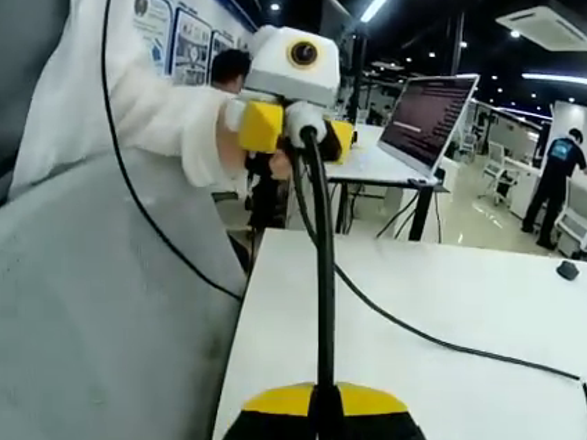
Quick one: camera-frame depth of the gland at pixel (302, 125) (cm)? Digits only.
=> 14.2
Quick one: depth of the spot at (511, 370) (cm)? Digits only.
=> 27.4
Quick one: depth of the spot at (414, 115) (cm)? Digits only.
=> 66.1
